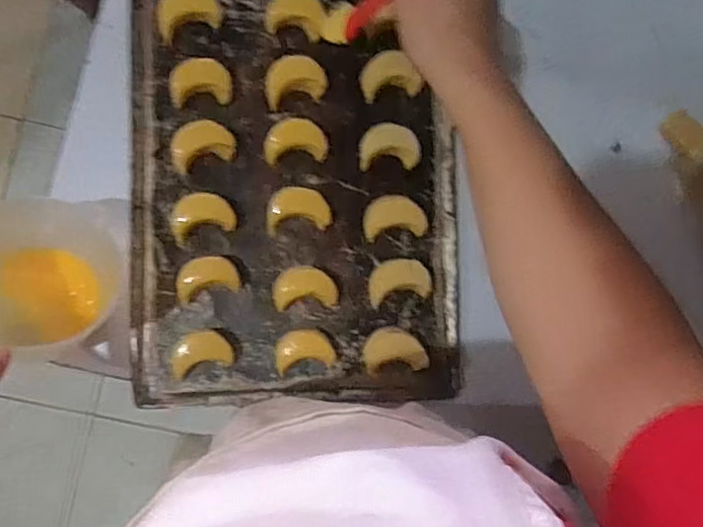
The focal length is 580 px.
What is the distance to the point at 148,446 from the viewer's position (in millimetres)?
1332

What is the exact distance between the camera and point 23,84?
1353 mm

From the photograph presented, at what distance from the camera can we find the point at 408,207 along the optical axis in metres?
0.602

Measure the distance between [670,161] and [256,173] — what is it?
0.450 meters

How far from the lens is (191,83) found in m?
0.586

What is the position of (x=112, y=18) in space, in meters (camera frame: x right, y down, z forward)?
(-0.247, -0.252, 0.598)

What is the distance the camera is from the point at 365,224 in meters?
0.606

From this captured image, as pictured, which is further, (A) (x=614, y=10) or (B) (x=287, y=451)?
(A) (x=614, y=10)

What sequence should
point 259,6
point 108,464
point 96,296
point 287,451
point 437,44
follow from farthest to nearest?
point 108,464 > point 259,6 > point 96,296 > point 437,44 > point 287,451

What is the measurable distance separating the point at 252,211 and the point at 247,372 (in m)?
0.167

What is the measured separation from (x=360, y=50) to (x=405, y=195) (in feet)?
0.531

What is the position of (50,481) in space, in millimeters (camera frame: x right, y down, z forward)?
(-648, 470, 1248)

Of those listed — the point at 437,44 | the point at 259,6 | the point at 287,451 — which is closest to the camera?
the point at 287,451

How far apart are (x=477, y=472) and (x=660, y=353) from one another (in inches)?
6.08

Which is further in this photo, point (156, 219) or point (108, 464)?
point (108, 464)

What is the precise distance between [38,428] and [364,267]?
100.4 cm

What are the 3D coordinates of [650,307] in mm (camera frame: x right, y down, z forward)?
(180, 27, 349)

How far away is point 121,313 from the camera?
574 mm

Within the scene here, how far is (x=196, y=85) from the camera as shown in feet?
1.930

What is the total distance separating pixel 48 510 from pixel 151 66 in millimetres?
1061

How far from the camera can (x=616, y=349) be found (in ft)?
1.104

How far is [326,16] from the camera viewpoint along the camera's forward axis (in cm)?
58.6

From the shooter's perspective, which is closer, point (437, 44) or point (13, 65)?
point (437, 44)
